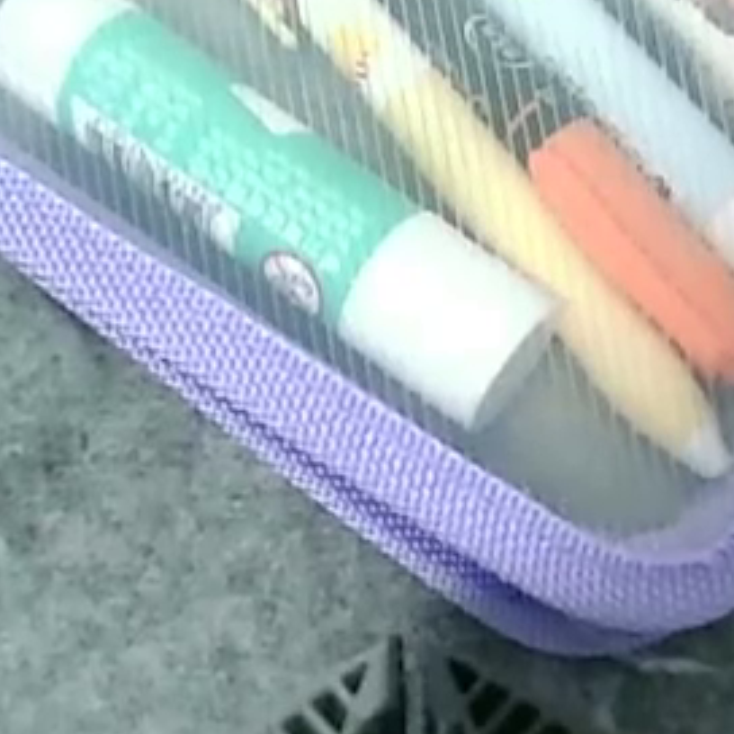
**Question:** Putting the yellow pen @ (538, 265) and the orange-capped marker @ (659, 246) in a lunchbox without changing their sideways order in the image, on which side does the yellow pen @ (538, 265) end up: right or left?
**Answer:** Left

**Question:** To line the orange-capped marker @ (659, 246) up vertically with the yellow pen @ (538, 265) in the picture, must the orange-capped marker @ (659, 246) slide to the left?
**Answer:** Yes

